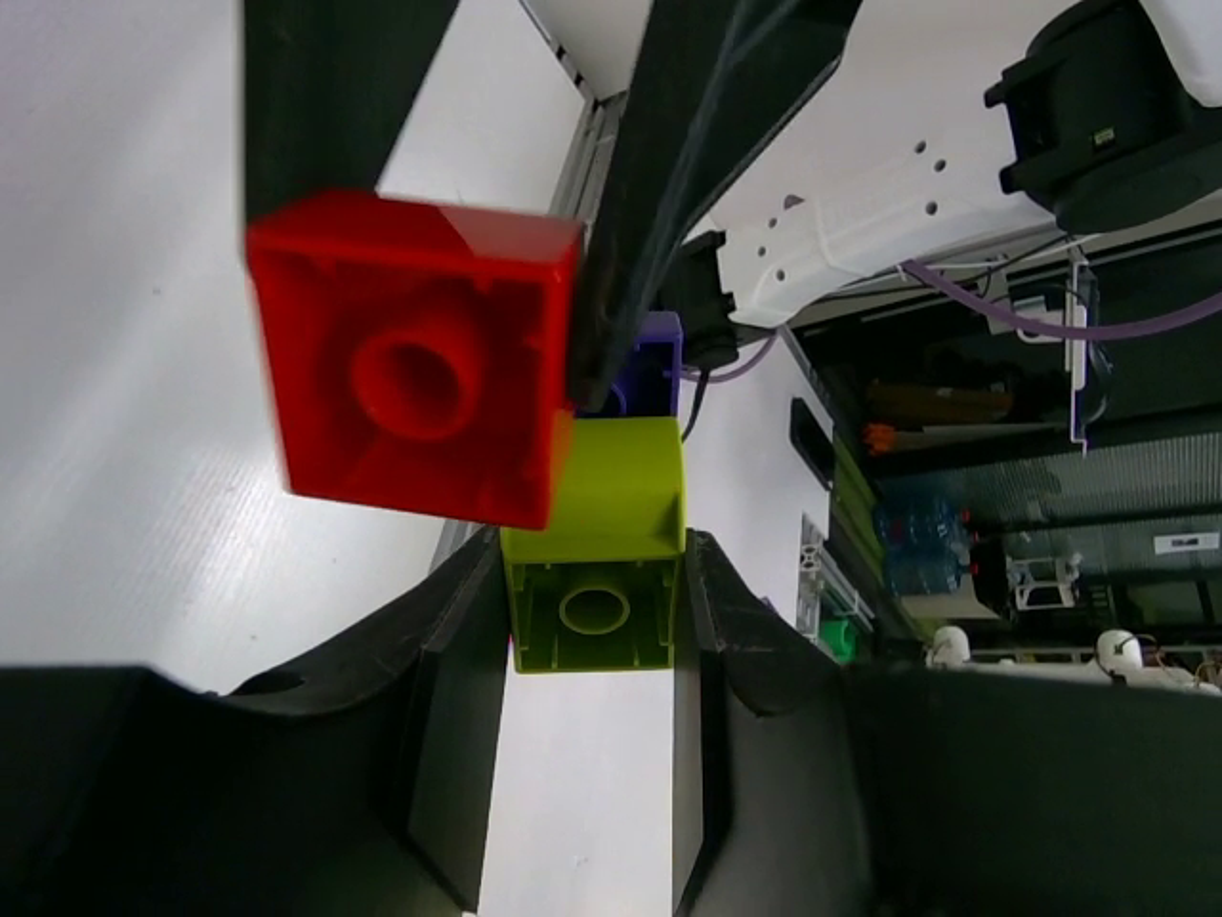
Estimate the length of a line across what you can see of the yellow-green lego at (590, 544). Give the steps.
True size ≈ 3.1 cm
Edges: (503, 547), (684, 542)
Apparent size = √((684 - 503)² + (547 - 542)²) = 181 px
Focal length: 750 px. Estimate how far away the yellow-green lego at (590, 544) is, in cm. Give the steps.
Distance = focal length × true size / apparent size = 750 × 3.1 / 181 = 12.8 cm
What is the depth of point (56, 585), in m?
0.282
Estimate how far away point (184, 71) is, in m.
0.358
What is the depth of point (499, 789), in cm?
45.2
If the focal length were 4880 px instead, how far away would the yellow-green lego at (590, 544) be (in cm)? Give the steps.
Distance = focal length × true size / apparent size = 4880 × 3.1 / 181 = 83.6 cm
